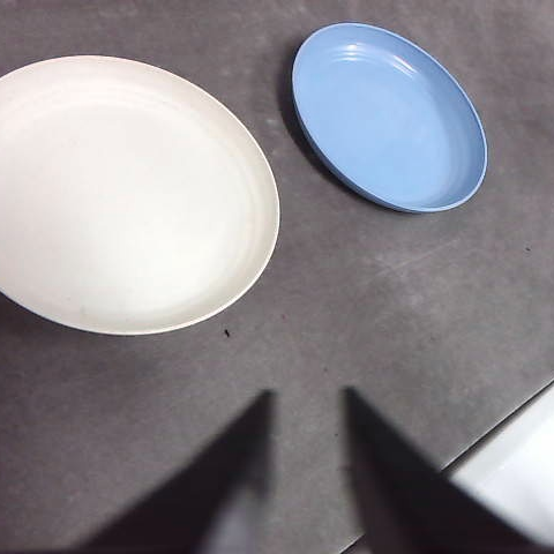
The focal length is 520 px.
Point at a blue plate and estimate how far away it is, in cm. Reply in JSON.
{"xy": [387, 118], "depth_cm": 49.3}
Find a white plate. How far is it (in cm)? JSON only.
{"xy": [107, 193], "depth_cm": 35.0}
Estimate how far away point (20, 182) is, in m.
0.327
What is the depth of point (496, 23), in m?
0.650
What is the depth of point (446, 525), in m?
0.070
